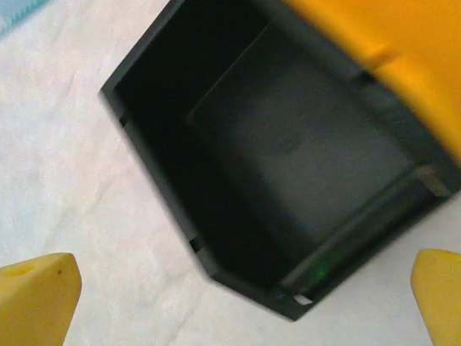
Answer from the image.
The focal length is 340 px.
Question: Based on this wrist cam shot, is the black bin located at 150,133 left of where the TCP is now? Reply YES or NO.
Answer: YES

Question: Relative to the gripper, how far over to the left or right is the orange-yellow bin located at 396,6? [cm] Digits only. Count right as positive.
Answer: +9.7

Question: Gripper vs the orange-yellow bin located at 396,6 in the camera picture: move up or move down to point straight at it?
Answer: up

